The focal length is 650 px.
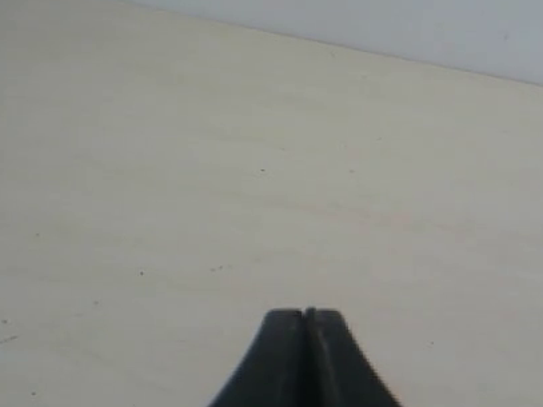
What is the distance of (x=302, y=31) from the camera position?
0.667m

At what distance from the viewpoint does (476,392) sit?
0.342 meters

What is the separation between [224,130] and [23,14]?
23.8 centimetres

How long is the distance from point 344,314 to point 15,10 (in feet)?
1.397

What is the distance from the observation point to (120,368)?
319 mm

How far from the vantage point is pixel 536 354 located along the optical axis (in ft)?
1.215

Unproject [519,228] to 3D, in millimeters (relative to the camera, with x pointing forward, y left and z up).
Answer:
(464, -177, -18)

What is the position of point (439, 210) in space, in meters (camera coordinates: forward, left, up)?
(0.465, -0.120, -0.005)

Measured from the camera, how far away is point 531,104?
636 mm

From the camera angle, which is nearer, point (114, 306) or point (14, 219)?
point (114, 306)

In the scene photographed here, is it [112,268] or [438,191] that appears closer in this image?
[112,268]

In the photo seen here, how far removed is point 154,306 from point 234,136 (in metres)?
0.181

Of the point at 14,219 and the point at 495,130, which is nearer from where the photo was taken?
the point at 14,219

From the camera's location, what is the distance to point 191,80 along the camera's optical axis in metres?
0.554

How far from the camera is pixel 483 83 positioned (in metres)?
0.655

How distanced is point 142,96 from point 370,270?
235 millimetres

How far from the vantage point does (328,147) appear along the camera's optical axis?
508mm

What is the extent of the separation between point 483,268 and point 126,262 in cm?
22.4

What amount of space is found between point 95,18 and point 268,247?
1.098 feet

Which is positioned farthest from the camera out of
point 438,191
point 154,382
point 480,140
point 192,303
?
point 480,140

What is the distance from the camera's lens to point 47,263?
365mm

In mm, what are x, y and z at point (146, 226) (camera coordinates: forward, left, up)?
(401, 75, -14)

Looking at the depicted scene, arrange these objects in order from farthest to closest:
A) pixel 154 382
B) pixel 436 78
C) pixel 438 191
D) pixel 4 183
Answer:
1. pixel 436 78
2. pixel 438 191
3. pixel 4 183
4. pixel 154 382
